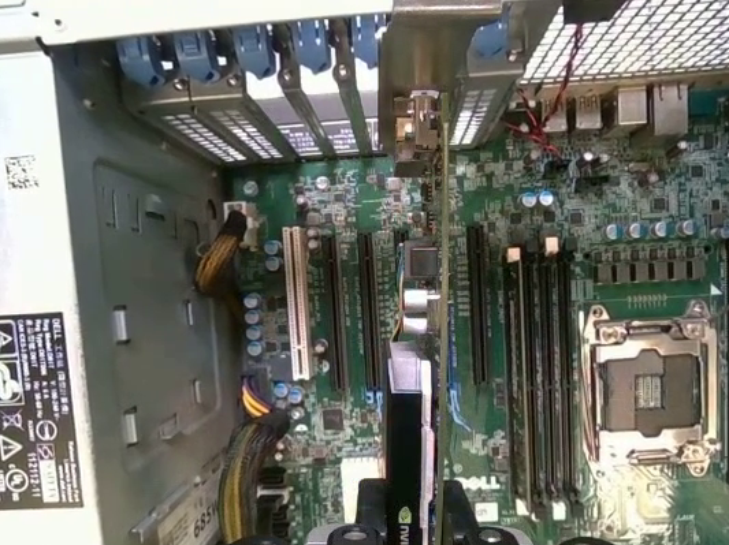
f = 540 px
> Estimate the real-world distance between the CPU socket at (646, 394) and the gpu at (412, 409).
~23 cm.
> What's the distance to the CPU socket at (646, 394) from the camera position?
~30 cm.
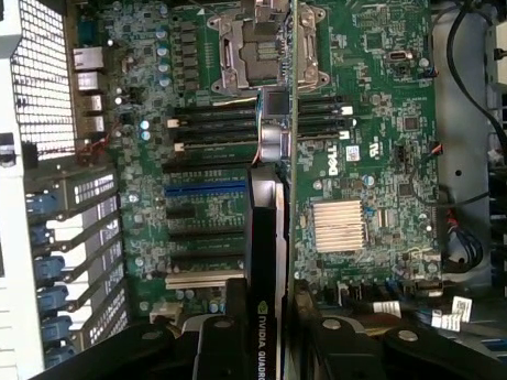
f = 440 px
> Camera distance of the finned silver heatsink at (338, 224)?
~38 cm.
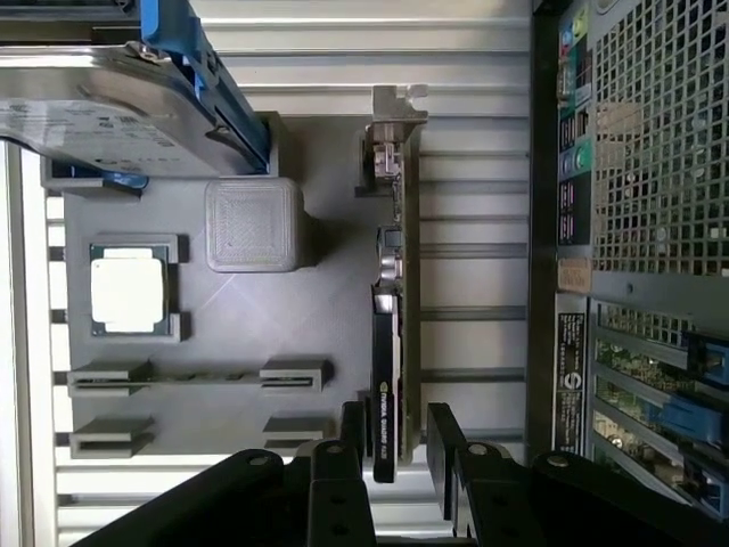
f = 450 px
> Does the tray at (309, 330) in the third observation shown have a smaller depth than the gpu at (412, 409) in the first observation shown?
No.
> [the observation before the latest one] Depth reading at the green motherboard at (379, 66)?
~38 cm.
